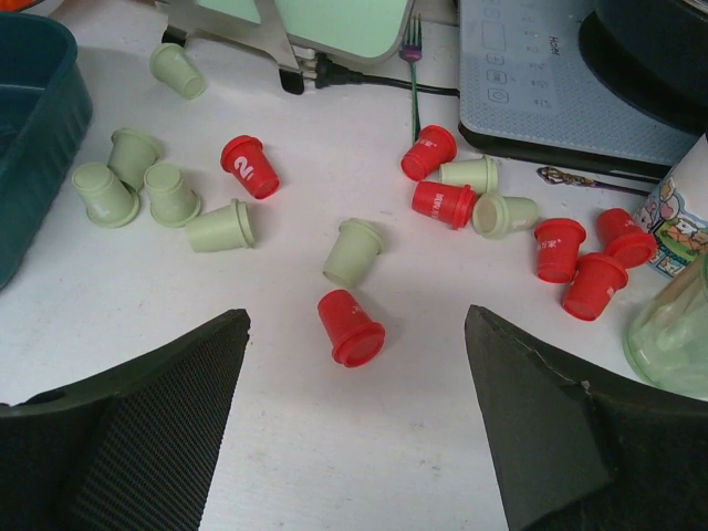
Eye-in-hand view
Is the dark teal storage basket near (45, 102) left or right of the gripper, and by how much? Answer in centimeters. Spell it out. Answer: left twenty-one centimetres
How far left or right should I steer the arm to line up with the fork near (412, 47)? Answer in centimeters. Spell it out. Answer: right six centimetres
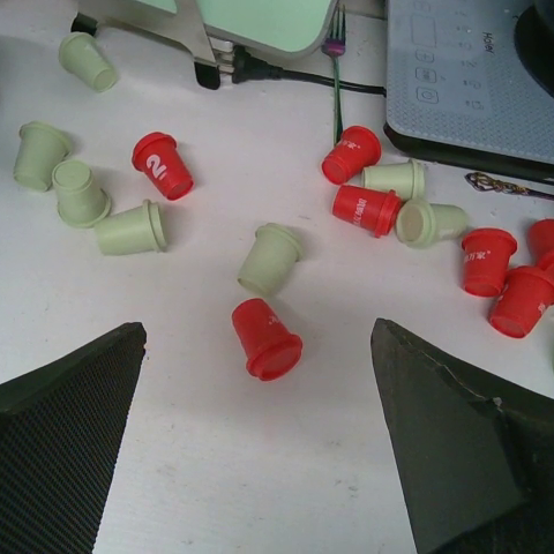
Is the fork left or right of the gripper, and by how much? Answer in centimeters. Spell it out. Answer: right eight centimetres
